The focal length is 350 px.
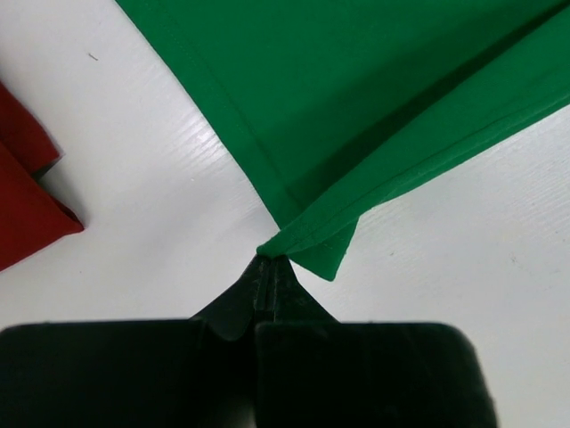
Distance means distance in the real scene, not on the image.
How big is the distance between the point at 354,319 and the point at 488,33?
20.1 cm

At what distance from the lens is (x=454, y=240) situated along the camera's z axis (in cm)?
23.5

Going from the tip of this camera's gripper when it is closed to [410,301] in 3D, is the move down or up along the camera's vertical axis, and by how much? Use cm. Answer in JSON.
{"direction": "down", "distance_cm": 4.4}

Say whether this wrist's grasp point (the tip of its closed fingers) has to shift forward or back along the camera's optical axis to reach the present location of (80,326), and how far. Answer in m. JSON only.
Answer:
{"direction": "back", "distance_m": 0.115}

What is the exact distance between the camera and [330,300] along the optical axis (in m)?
0.26

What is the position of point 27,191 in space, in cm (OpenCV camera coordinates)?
(-16.2, -1.7, 21.4)

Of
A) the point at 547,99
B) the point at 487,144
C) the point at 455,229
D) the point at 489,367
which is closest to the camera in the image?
the point at 547,99

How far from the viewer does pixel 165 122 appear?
221 mm

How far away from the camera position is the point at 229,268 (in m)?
0.26

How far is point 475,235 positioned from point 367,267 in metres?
0.07

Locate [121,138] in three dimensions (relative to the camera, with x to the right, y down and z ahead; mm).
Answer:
(-109, -53, 228)

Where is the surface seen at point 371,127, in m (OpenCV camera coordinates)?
(0.051, -0.055, 0.210)

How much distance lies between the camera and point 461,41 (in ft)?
0.61

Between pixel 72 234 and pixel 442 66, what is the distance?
27.2 centimetres

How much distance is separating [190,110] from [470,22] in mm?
166

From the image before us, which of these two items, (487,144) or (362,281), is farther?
(362,281)

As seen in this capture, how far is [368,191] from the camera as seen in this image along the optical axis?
19.0cm

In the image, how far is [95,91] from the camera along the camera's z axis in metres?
0.22

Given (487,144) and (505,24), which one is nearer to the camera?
(505,24)

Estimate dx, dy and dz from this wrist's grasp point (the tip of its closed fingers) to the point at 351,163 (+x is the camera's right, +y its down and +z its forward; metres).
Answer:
(0.046, -0.051, 0.070)

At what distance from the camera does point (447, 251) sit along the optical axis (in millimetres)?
238

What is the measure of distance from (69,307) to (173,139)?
6.77 inches

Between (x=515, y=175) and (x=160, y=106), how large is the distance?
0.23 m

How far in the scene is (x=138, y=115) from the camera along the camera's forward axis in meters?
0.22

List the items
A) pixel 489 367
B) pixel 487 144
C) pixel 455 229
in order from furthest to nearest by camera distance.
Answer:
pixel 489 367 → pixel 455 229 → pixel 487 144

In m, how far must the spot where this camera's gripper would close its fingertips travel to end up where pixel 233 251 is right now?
0.11

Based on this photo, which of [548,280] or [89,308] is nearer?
[548,280]
